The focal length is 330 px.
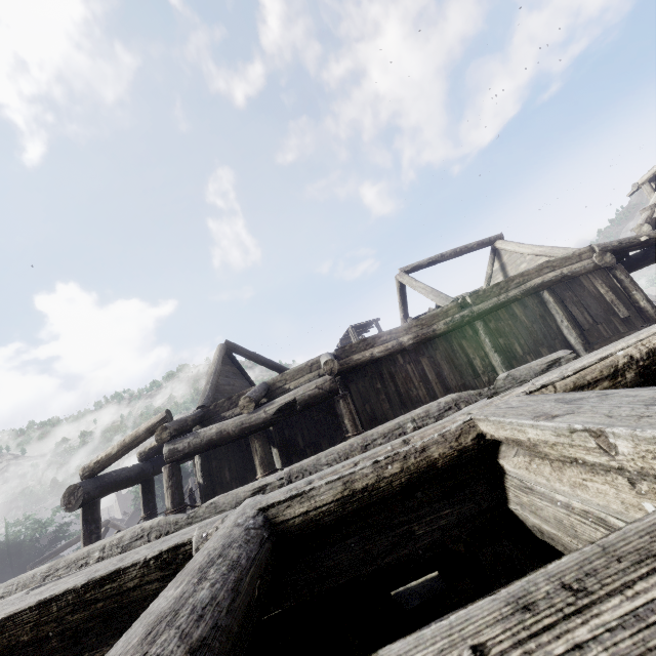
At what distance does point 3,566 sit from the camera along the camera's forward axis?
28797 mm

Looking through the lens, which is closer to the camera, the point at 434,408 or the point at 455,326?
the point at 434,408

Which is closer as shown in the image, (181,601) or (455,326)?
(181,601)

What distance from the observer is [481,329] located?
10227mm

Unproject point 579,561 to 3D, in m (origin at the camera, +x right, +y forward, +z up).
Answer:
(0.50, 0.65, -0.46)

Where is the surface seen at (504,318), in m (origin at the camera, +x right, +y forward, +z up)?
(5.58, 10.36, 0.31)

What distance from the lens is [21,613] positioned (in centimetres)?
222

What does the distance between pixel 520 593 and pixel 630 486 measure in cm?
100

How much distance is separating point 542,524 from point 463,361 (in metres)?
8.79

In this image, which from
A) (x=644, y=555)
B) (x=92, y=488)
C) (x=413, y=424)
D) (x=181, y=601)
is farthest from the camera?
(x=92, y=488)

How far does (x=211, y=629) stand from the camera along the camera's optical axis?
3.74ft

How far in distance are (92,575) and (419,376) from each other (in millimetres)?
9023

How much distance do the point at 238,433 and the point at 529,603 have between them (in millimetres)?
7983

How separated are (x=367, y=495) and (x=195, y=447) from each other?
6.87 meters

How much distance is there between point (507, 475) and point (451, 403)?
7.75ft

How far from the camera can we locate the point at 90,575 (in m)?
2.33

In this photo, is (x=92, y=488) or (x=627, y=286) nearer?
(x=92, y=488)

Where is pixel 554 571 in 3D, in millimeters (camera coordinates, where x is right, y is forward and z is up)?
(449, 652, -484)

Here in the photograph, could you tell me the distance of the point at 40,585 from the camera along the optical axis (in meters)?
3.04

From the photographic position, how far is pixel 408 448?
237cm

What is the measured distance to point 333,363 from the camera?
808cm

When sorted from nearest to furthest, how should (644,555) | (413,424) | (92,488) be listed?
1. (644,555)
2. (413,424)
3. (92,488)

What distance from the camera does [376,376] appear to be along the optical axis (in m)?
10.2
